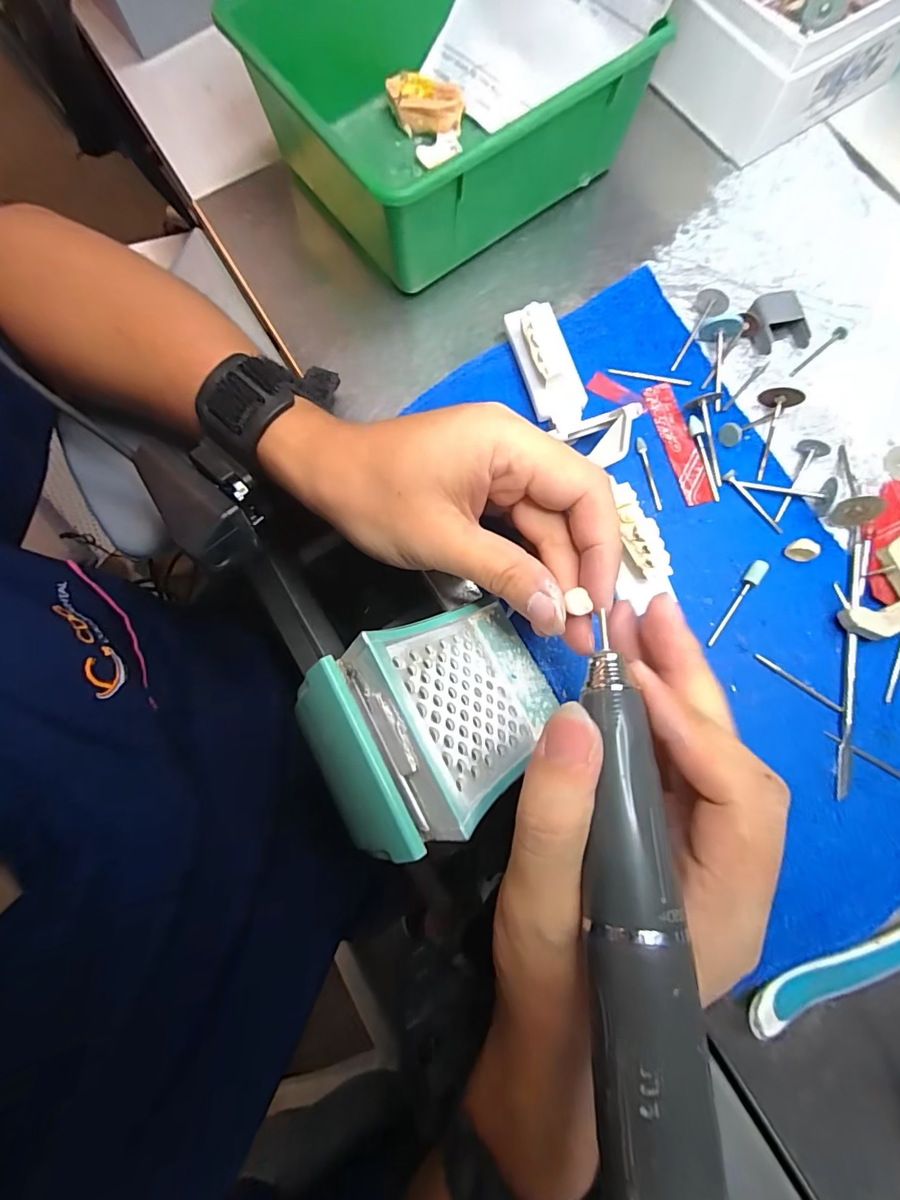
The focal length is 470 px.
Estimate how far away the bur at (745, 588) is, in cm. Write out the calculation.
Endpoints: (765, 560), (706, 644)
Real size ~ 5.0 cm
Size in the image = sqrt((765 - 706)**2 + (644 - 560)**2) = 103 px
Depth = focal length * real size / size in the image = 470 * 5.0 / 103 = 22.8 cm
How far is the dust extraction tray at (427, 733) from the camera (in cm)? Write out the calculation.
Endpoints: (324, 778), (544, 676)
Real size ~ 10.3 cm
Size in the image = sqrt((544 - 324)**2 + (778 - 676)**2) = 242 px
Depth = focal length * real size / size in the image = 470 * 10.3 / 242 = 20.0 cm
